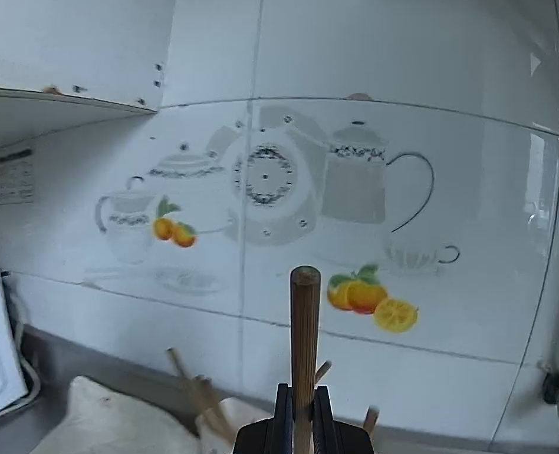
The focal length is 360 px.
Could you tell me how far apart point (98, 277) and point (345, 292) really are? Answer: 360 millimetres
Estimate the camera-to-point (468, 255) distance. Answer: 327 millimetres
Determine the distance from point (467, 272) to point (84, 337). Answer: 569 millimetres
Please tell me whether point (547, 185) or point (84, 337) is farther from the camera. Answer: point (84, 337)
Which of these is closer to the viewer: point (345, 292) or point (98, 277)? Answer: point (345, 292)
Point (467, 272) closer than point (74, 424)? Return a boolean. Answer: true
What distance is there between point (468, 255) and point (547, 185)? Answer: 116 millimetres
